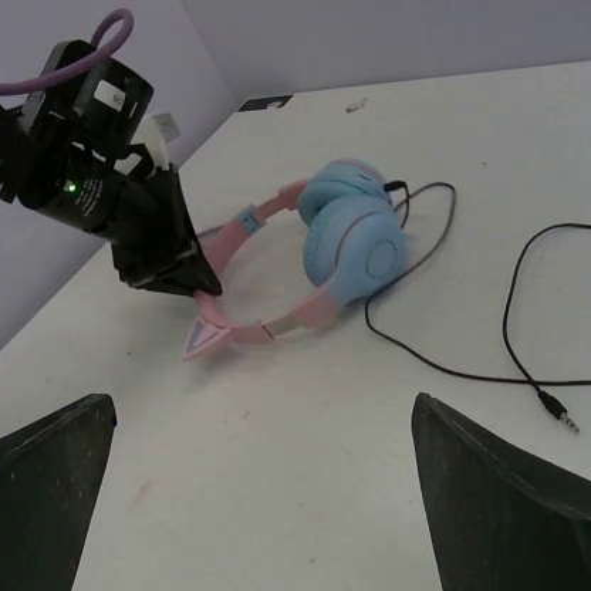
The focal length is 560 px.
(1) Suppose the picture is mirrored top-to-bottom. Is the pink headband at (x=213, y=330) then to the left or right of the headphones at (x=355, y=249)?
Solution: Left.
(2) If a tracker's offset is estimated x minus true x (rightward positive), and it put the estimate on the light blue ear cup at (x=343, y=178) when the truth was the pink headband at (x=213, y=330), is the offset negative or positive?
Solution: Positive.
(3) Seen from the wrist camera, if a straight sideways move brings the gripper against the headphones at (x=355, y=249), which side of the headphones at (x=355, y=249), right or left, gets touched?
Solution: Left.
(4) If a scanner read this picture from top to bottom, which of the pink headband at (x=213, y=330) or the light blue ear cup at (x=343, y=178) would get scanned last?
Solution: The pink headband.
